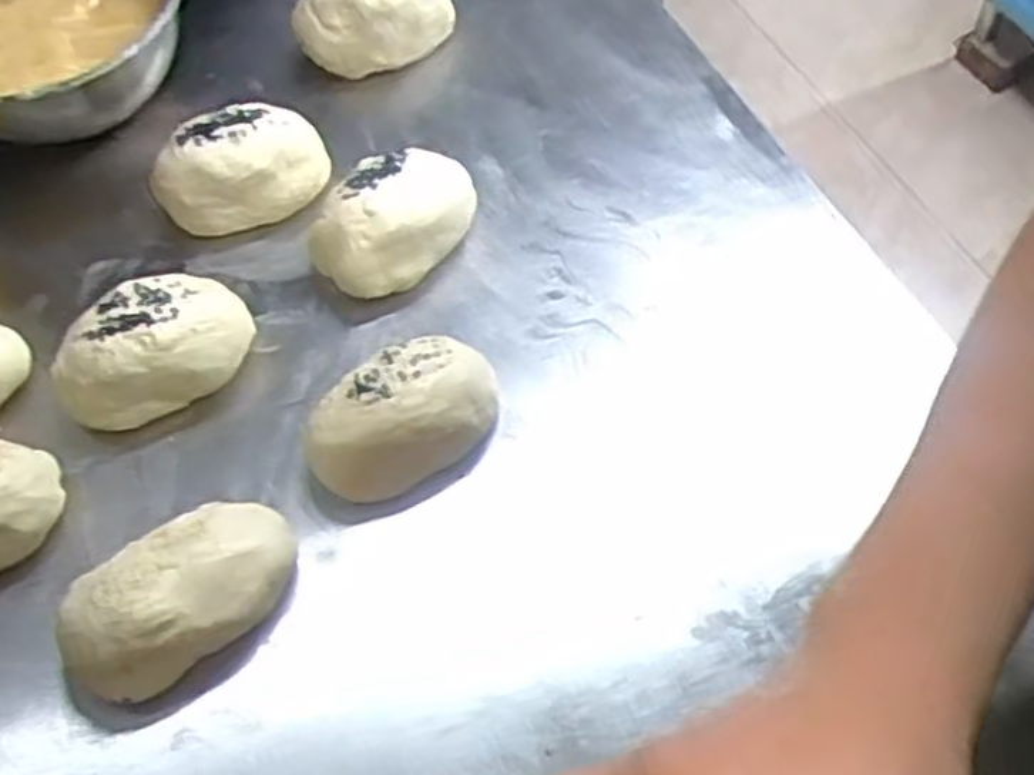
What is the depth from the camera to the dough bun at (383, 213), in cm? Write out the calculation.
Edge pixels: (336, 286), (460, 162)
Real span across the view ≈ 8.8 cm
Span in pixels = sqrt((460 - 336)^2 + (286 - 162)^2) = 175 px
Focal length ≈ 1050 px
Distance from the camera = focal length * real span / span in pixels = 1050 * 8.8 / 175 = 52.8 cm
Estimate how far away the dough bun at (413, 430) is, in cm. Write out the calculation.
Edge pixels: (314, 476), (487, 360)
Real span across the view ≈ 9.3 cm
Span in pixels = sqrt((487 - 314)^2 + (476 - 360)^2) = 208 px
Distance from the camera = focal length * real span / span in pixels = 1050 * 9.3 / 208 = 46.9 cm
